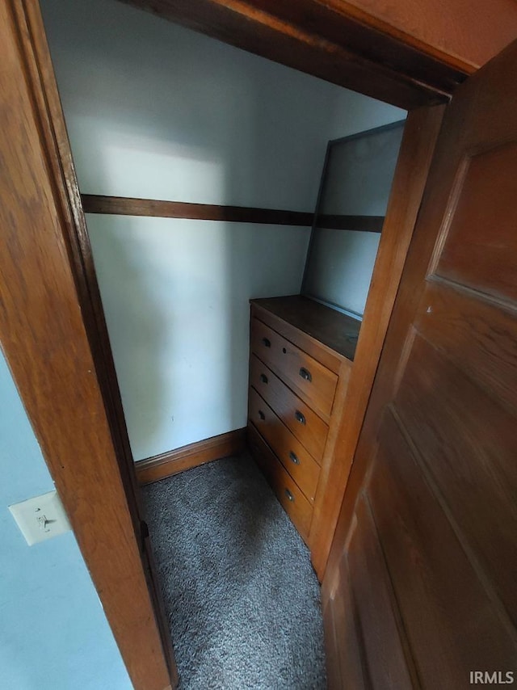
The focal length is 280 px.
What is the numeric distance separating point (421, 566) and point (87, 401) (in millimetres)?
683

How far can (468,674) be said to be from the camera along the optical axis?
408mm

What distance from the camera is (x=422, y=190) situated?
0.65 m

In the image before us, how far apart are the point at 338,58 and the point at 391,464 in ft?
2.74

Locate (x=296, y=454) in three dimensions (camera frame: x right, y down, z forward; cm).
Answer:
(19, 53, 134)

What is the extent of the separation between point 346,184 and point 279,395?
111cm

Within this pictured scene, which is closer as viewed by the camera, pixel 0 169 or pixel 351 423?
pixel 0 169

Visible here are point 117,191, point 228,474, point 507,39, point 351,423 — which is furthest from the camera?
point 228,474

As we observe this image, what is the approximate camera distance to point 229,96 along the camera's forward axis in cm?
118

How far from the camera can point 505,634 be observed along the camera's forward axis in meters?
0.35

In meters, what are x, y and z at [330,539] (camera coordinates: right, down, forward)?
(0.29, 0.78, 1.12)

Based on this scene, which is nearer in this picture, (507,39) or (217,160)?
(507,39)

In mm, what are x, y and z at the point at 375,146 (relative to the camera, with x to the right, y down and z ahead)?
(514, -873, 1219)

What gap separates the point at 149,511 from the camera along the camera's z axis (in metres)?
1.51

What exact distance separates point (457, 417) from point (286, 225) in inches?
51.5

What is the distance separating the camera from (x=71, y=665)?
2.08 feet

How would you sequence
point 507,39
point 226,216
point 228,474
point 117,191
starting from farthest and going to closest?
1. point 228,474
2. point 226,216
3. point 117,191
4. point 507,39

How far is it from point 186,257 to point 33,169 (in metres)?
1.05

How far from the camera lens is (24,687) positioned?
0.59 metres

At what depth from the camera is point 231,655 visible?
1040 millimetres

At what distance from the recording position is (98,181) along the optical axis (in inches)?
42.4

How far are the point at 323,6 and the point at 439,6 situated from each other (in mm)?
216

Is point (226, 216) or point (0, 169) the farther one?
point (226, 216)
